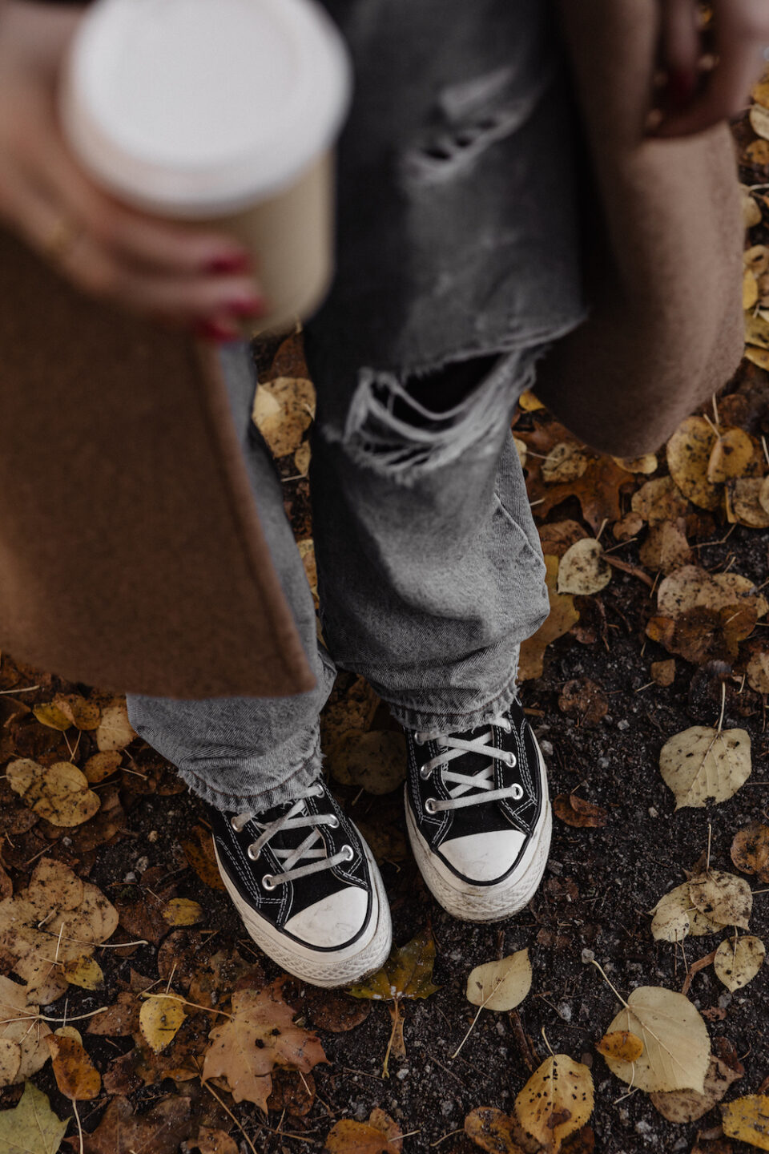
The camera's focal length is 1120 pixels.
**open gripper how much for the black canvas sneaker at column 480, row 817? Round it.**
11 centimeters.

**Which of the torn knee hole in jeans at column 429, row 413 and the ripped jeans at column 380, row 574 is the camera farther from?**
The ripped jeans.

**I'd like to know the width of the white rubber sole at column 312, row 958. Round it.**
10 centimeters.

